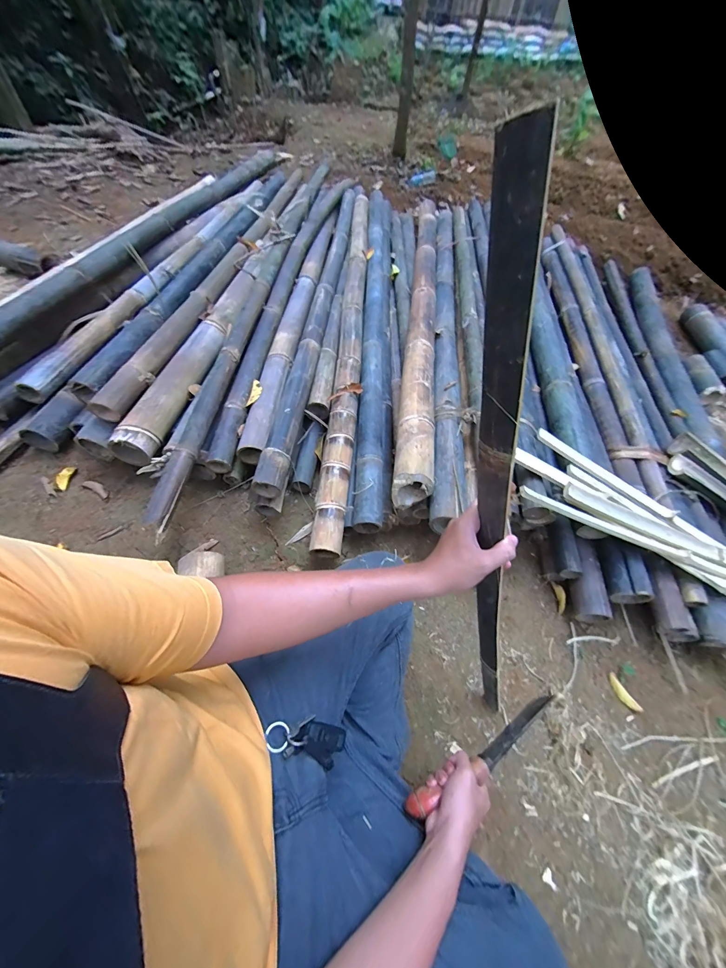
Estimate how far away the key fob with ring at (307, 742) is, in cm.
45.4
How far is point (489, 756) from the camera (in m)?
0.543
